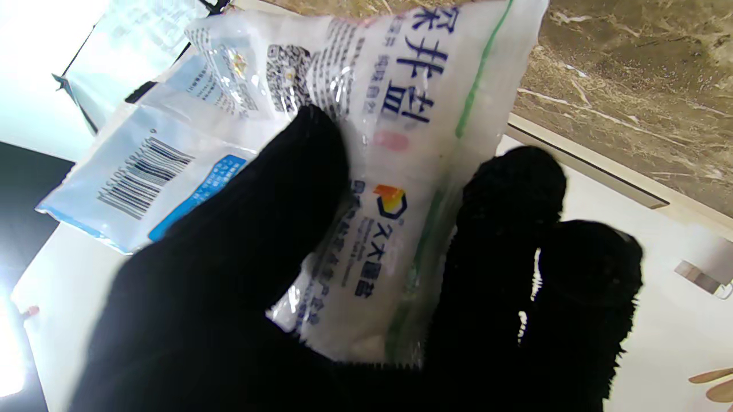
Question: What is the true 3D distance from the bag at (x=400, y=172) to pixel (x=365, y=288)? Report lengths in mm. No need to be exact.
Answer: about 30mm

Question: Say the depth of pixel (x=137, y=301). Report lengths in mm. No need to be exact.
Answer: about 55mm

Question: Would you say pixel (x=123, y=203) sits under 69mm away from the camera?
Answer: no

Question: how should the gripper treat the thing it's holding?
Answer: Keep a gentle but firm grip on the soft plastic packet so it doesn't slip or tear.

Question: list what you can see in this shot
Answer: A printed plastic packet held by black gripper fingers, a brown marbled surface, and some white surfaces behind.

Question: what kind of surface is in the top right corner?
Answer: Brown marble-patterned surface

